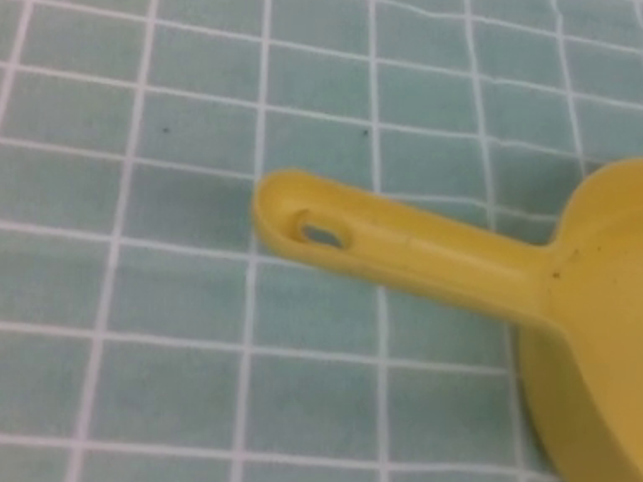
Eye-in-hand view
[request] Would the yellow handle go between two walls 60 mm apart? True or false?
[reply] True
